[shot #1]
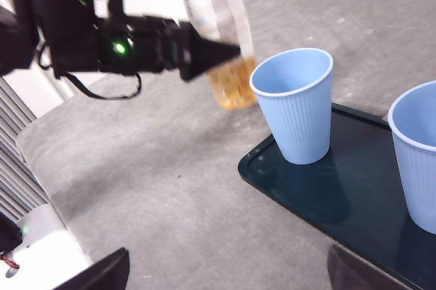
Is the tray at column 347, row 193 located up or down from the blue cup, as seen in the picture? down
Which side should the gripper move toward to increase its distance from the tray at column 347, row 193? left
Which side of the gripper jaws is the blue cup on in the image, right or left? right
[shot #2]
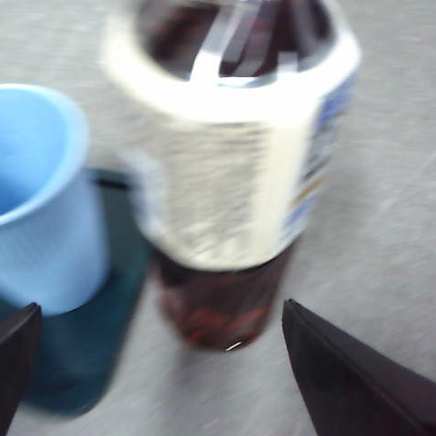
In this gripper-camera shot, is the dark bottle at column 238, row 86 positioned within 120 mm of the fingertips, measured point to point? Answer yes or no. Yes.
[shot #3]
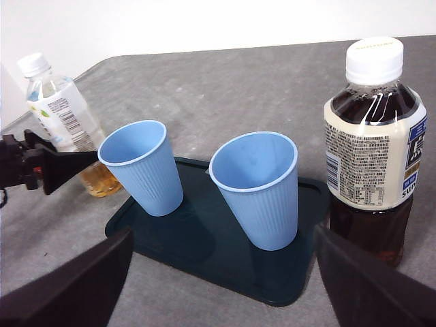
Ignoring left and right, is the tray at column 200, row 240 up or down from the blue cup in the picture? down
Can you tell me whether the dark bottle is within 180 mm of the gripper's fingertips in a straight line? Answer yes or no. Yes.
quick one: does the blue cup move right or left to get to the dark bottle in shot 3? right
